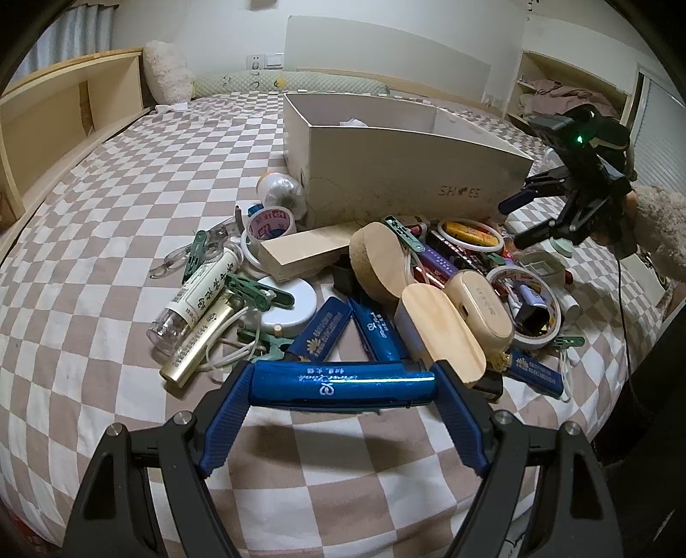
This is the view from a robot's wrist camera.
the point at [396, 293] depth value = 0.195 m.
depth at the point at [367, 132] = 0.196 m.
excess range of the point at [559, 299] relative to the point at [226, 360] = 0.035 m.
nearer the camera, the point at [488, 366] or the point at [355, 165] = The point at [488, 366].
camera depth of the point at [252, 345] = 0.163 m.
the point at [355, 165] ↔ the point at [367, 132] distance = 0.035 m.
